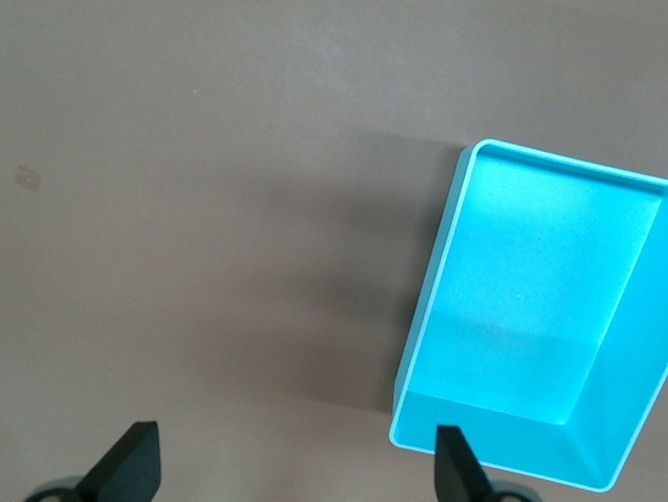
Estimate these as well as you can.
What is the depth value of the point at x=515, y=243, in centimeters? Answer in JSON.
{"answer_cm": 52.5}
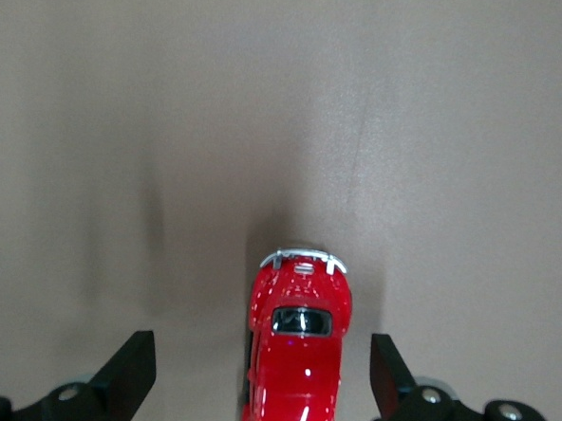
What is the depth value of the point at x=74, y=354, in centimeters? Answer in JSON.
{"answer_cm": 18.6}
